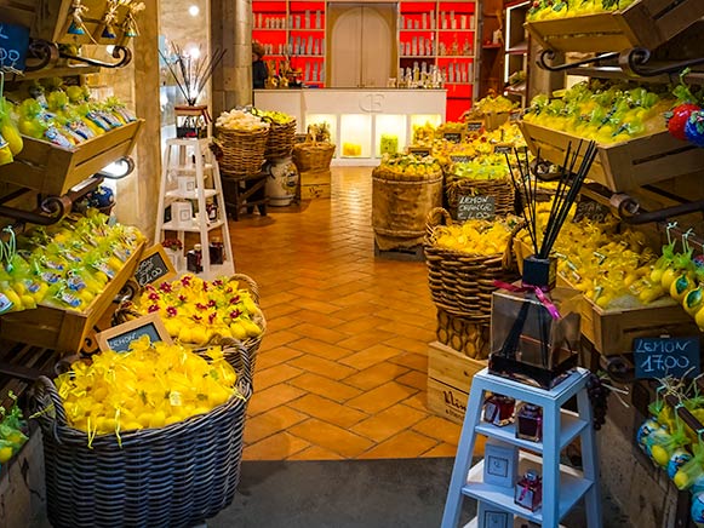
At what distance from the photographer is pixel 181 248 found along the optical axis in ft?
18.8

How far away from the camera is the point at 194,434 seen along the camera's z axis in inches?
100

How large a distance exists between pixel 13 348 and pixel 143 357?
2.33 ft

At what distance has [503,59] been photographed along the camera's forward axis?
1231 cm

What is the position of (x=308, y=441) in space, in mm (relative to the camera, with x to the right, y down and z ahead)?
(-183, 746, 3820)

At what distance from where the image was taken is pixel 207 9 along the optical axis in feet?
30.3

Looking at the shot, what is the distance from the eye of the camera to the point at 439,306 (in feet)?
13.4

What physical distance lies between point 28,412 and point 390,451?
149 centimetres

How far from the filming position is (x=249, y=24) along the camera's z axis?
1098cm

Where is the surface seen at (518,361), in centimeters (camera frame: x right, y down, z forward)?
(46, 27, 251)

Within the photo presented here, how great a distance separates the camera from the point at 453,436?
390cm

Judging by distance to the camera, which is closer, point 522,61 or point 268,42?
point 522,61

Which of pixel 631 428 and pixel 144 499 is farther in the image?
pixel 631 428

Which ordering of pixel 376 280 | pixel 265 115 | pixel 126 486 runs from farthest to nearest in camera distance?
pixel 265 115 → pixel 376 280 → pixel 126 486

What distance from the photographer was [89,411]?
8.32 feet

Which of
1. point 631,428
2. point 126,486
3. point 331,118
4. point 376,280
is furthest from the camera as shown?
point 331,118

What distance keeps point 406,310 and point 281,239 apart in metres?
2.43

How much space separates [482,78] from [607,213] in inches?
399

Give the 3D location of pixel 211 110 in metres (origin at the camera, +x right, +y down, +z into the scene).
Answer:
(-1.59, -1.73, 10.27)

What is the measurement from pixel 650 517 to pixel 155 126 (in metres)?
4.40

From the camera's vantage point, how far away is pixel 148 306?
3.61 m

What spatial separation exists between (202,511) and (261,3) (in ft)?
42.1

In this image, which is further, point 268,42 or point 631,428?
point 268,42
